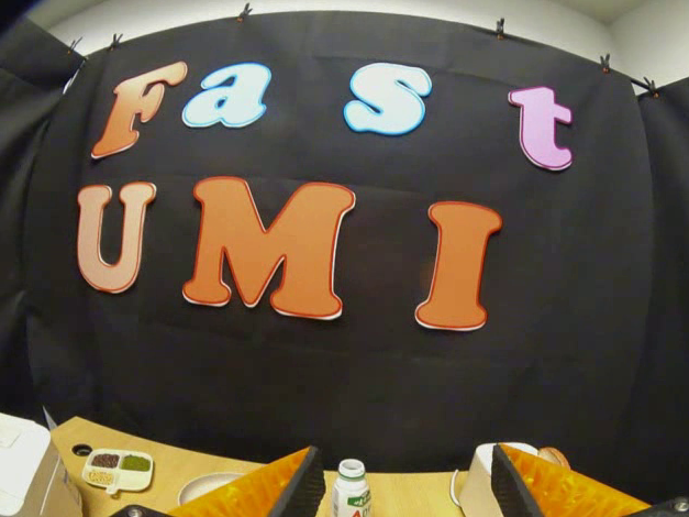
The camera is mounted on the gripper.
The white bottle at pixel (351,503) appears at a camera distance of 0.382 m.
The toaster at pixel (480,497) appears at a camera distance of 0.421 m.
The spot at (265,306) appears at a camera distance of 0.725 m.
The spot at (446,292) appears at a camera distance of 0.716 m.
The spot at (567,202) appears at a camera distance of 0.724 m.
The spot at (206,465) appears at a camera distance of 0.617 m.
